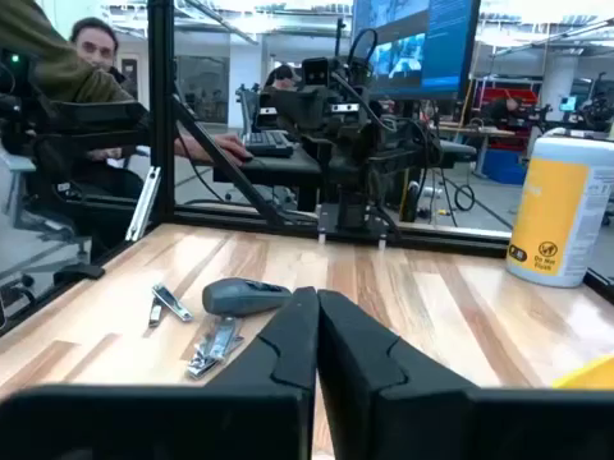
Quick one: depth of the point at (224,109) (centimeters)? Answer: About 445.8 centimeters.
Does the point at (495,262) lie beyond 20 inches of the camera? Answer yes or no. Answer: Yes.
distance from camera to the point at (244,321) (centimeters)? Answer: About 47.2 centimeters.
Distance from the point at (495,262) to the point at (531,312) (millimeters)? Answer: About 182 millimeters.
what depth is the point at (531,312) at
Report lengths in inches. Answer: About 22.5 inches.
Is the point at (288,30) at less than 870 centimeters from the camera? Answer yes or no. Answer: Yes.
